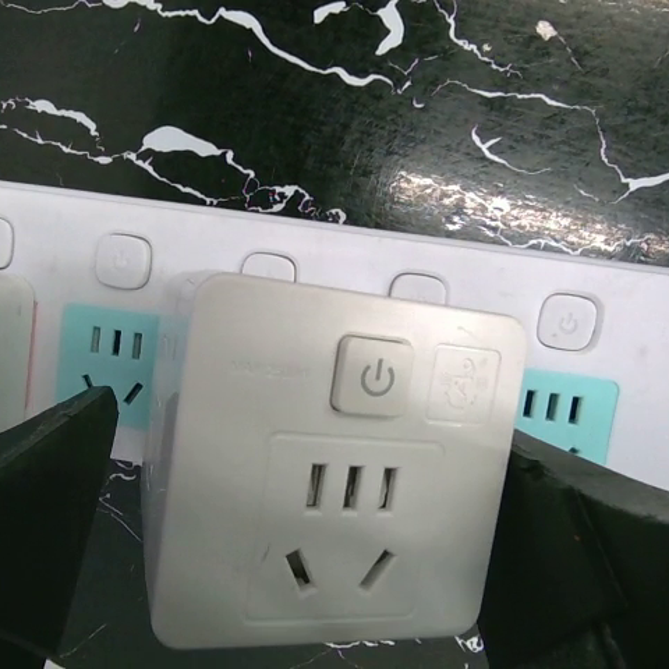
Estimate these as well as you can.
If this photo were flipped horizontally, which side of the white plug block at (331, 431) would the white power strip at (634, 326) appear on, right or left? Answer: left
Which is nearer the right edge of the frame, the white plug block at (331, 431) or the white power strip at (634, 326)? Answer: the white power strip
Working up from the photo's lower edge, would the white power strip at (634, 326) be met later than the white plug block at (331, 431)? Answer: yes
